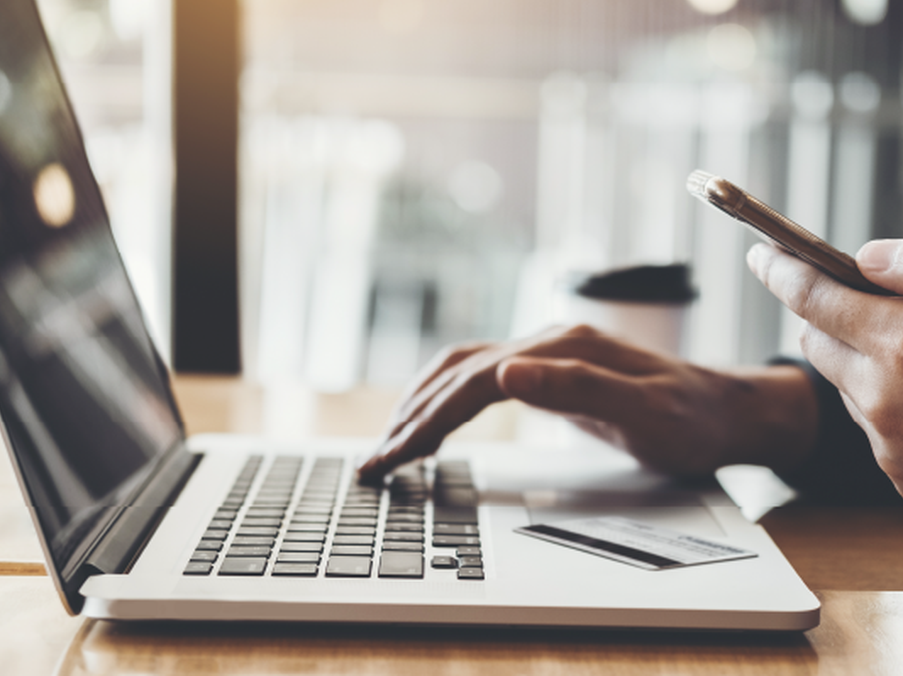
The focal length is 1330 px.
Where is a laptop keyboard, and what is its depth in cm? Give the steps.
Position in the image: (343, 524)
Opposite edges: (207, 527), (478, 520)
Size in pixels = sqrt((478 - 207)^2 + (527 - 520)^2) = 271 px
Actual size ≈ 10.5 cm
Depth = focal length * actual size / size in pixels = 1330 * 10.5 / 271 = 51.5 cm
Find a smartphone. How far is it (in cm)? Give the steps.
Position in the image: (781, 231)
Opposite edges: (690, 175), (897, 295)
Size in pixels = sqrt((897 - 690)^2 + (295 - 175)^2) = 239 px
Actual size ≈ 8.5 cm
Depth = focal length * actual size / size in pixels = 1330 * 8.5 / 239 = 47.3 cm
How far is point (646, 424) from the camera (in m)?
0.637
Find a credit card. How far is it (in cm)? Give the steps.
Position in the image: (636, 543)
Opposite edges: (514, 529), (756, 556)
Size in pixels = sqrt((756 - 514)^2 + (556 - 529)^2) = 244 px
Actual size ≈ 9.5 cm
Depth = focal length * actual size / size in pixels = 1330 * 9.5 / 244 = 51.8 cm
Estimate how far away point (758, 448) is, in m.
0.664
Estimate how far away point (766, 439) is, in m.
0.665
